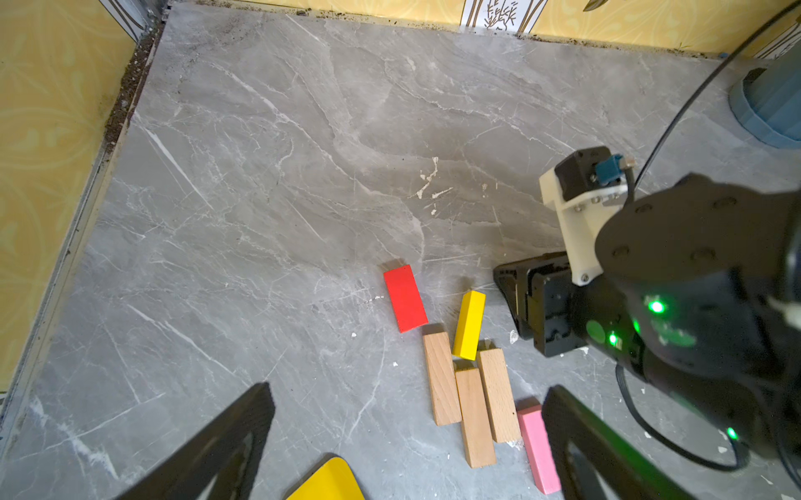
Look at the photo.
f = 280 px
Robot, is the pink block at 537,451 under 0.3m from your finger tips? Yes.
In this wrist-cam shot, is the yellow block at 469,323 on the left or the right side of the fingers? Horizontally, the yellow block at 469,323 is offset from the gripper to the right.
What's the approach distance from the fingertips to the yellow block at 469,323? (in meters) The forward distance from the fingertips along the gripper's pointing direction to the yellow block at 469,323 is 0.151m.
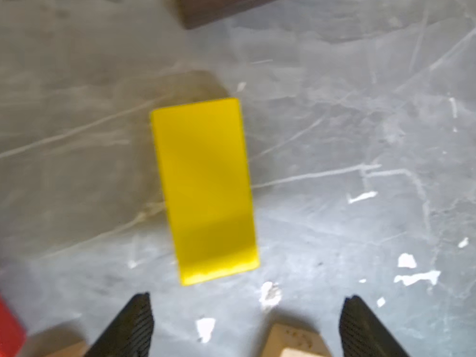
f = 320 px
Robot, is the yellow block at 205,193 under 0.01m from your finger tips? No.
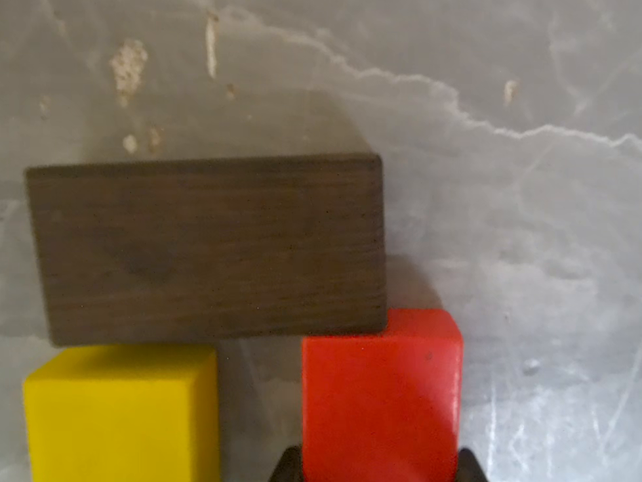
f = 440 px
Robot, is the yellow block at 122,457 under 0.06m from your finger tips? Yes.
